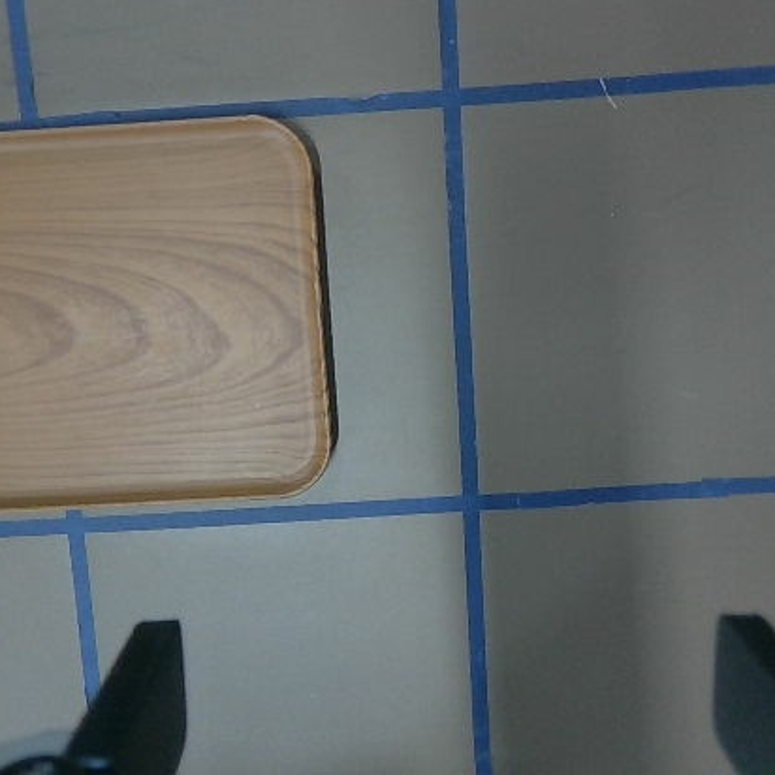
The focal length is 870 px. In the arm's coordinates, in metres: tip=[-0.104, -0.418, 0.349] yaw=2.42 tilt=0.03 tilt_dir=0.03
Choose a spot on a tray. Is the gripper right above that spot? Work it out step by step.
Tray: at (55, 315)
Where the gripper would land: (410, 348)
Error right in the picture ~ -0.208 m
Error up in the picture ~ 0.022 m
Picture right, in the arm's axes = (cos(yaw), sin(yaw)) = (cos(2.42), sin(2.42)) = (-0.751, 0.661)
Picture up, in the arm's axes = (-sin(yaw), cos(yaw)) = (-0.661, -0.751)
Move = error right * picture right + error up * picture up = -0.208 * (-0.751, 0.661) + 0.022 * (-0.661, -0.751) = (0.142, -0.154) m
Goal = tip + move = (-0.104, -0.418) + (0.142, -0.154) = (0.038, -0.572) m
Length of the move = sqrt(0.142**2 + (-0.154)**2) = 0.209 m
Lined up (within 0.02 m)? 0.209 >= 0.02, so no
